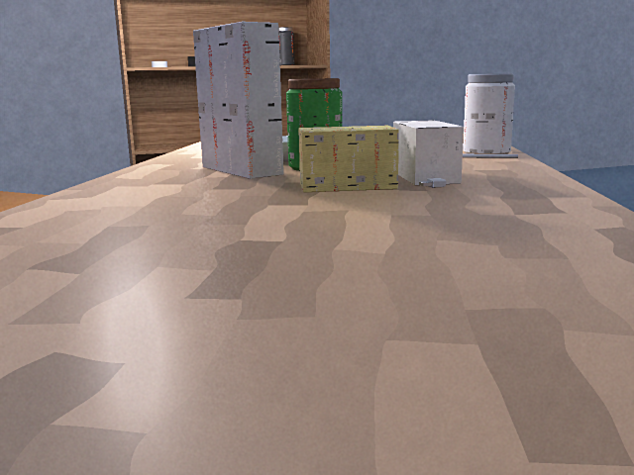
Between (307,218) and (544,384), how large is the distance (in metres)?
0.361

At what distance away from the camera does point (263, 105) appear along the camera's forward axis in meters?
0.837

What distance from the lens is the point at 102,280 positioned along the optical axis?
426mm

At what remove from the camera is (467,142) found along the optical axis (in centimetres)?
104.6

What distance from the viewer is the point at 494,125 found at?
1011 mm

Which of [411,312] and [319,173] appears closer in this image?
[411,312]

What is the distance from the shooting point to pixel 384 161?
738mm

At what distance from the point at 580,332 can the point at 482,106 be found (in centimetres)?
74.8

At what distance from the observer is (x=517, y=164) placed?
930 mm

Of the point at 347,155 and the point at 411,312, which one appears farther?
the point at 347,155

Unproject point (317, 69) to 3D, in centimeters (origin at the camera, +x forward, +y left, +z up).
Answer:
(219.7, -0.2, 61.4)

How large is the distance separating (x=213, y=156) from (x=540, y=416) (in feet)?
2.490

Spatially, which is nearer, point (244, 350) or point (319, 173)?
point (244, 350)

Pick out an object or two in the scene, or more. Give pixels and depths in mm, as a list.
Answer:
- box [349,158]: 733 mm
- jar [488,114]: 1008 mm

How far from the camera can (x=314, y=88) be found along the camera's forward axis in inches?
34.30

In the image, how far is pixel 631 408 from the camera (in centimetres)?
25.0

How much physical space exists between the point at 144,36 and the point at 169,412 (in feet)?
6.713

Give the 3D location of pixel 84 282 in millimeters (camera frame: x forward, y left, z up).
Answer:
(422, 163, -32)
